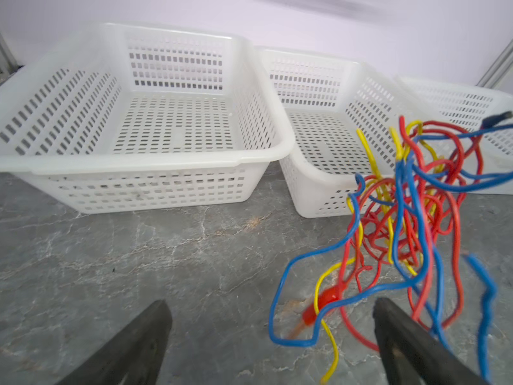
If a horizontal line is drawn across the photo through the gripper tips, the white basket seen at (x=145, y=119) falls above it.
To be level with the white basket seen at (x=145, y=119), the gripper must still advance 31.6 centimeters.
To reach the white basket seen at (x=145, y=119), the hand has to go left.
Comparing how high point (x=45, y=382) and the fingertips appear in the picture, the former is lower.
